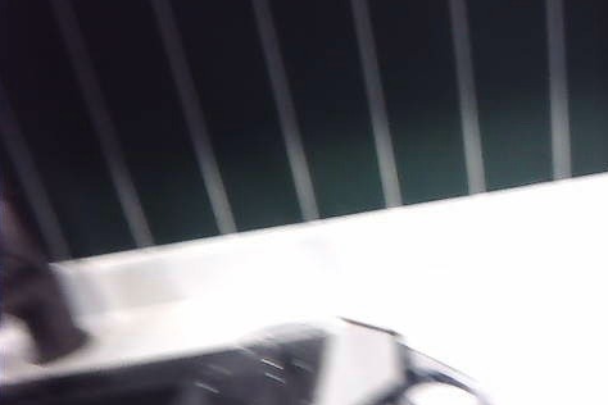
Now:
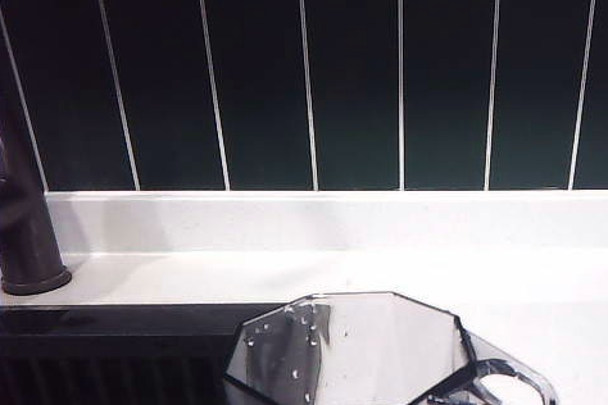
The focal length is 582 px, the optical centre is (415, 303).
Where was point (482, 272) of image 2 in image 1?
[482, 277]
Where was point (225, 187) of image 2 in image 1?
[225, 232]
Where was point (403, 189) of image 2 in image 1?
[394, 206]
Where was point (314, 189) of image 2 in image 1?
[309, 221]
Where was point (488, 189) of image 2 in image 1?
[475, 192]
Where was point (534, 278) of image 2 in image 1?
[534, 276]
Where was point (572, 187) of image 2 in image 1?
[563, 179]
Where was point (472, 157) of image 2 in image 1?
[457, 166]
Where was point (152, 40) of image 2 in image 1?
[135, 106]
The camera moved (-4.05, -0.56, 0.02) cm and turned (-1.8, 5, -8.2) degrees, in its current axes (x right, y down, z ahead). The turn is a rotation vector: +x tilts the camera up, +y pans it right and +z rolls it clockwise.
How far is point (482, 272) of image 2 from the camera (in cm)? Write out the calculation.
Same point in image 1: (482, 277)
Lens distortion: small
With the camera's turn undone = (482, 277) rotated by (1.8, -5, 8.2) degrees = (435, 265)
Disparity in x = 435 - 482 = -47 px
Pixels from centre = 435 - 415 = 20 px
Depth = (focal length · move right - pixels from centre · move ahead) / disparity = (582 · (-4.05) - 20 · 0.02) / (-47) = (-2357.1 - 0.4) / (-47) = -2357.5 / (-47) = 50.2 cm
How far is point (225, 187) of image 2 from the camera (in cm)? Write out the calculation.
Same point in image 1: (225, 232)
Lens distortion: small
With the camera's turn undone = (225, 232) rotated by (1.8, -5, 8.2) degrees = (180, 180)
Disparity in x = 180 - 225 = -45 px
Pixels from centre = 180 - 415 = -235 px
Depth = (focal length · move right - pixels from centre · move ahead) / disparity = (582 · (-4.05) - (-235) · 0.02) / (-45) = (-2357.1 - (-4.7)) / (-45) = -2352.4 / (-45) = 52.3 cm
